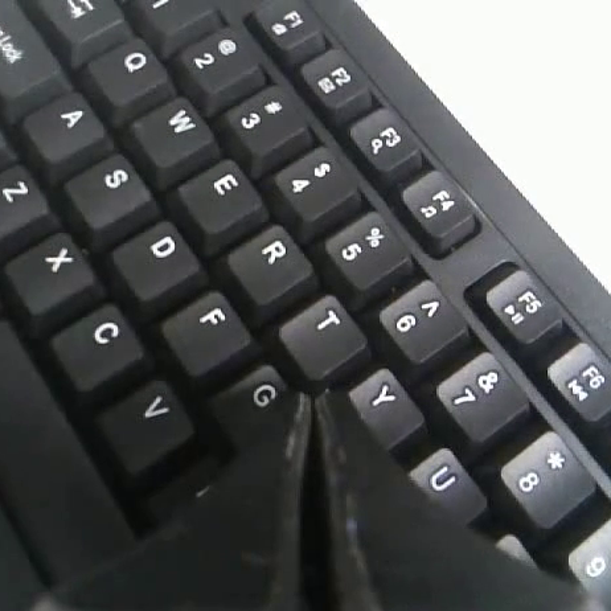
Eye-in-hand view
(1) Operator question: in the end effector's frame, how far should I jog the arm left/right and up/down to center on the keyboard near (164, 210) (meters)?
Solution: Left 0.031m, up 0.040m.
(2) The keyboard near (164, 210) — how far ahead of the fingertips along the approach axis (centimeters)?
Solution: 3.9cm.
